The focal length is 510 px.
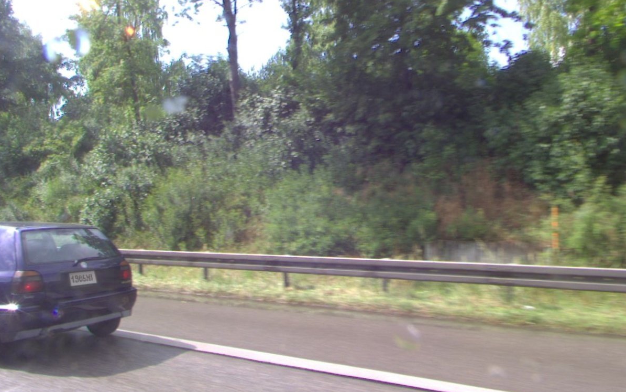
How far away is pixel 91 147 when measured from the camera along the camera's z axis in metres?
22.3

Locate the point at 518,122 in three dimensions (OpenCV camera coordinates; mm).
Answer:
(4937, -1697, 12574)

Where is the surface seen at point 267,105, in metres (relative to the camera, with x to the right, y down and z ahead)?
(-1.59, -3.00, 17.88)

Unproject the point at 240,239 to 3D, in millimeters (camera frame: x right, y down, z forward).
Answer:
(-2072, 1187, 14606)

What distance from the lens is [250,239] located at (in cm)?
1437

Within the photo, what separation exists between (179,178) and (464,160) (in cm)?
869

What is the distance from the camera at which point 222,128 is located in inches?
773

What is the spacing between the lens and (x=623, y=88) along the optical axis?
11496 mm

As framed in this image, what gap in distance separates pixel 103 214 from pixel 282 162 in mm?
6146

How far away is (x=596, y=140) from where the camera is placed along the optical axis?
11.1 meters

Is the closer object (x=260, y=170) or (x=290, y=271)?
(x=290, y=271)

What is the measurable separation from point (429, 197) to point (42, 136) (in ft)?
63.6

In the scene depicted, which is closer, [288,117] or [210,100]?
[288,117]

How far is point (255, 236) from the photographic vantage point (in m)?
13.8

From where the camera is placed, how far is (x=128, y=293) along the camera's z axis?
5770 millimetres

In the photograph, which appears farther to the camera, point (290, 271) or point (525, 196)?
point (525, 196)

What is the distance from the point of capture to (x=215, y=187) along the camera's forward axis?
1648cm

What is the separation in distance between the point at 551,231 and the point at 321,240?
4.82 metres

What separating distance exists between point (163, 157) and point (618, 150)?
1409cm

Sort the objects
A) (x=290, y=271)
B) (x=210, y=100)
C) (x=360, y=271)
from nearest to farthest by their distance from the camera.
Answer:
1. (x=360, y=271)
2. (x=290, y=271)
3. (x=210, y=100)

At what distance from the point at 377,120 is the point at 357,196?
9.28 ft

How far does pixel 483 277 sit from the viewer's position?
24.9 feet

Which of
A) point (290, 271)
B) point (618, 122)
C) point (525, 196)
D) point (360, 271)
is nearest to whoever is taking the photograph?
point (360, 271)
